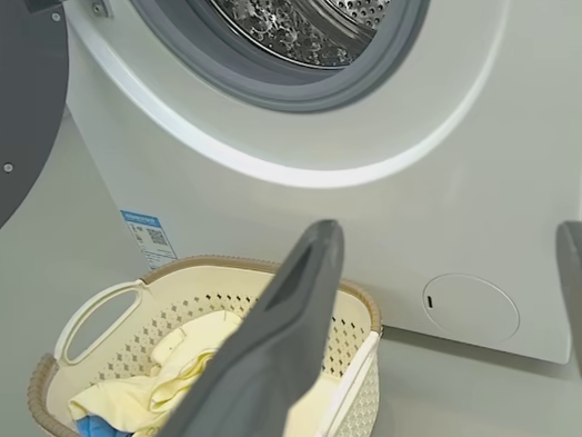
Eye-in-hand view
From the camera's viewpoint, is the spot at column 28, row 270 closer in than the spot at column 411, row 196? Yes or no?
Answer:
no
From the camera, how far is the spot at column 29, row 172? Reply in plain English.
Answer:
Looking through the camera, the spot at column 29, row 172 is about 0.594 meters away.
Depth reading at the spot at column 108, row 148? Reply in plain English.
Answer:
The camera sees the spot at column 108, row 148 at a depth of 0.718 meters.
Judging by depth only, is the spot at column 78, row 157 nearer to the viewer than the spot at column 395, row 136? Yes or no?
Answer:
no
camera to the spot at column 579, row 100 distance pls
Reply in plain English.
Answer:
The spot at column 579, row 100 is at a depth of 0.392 meters.
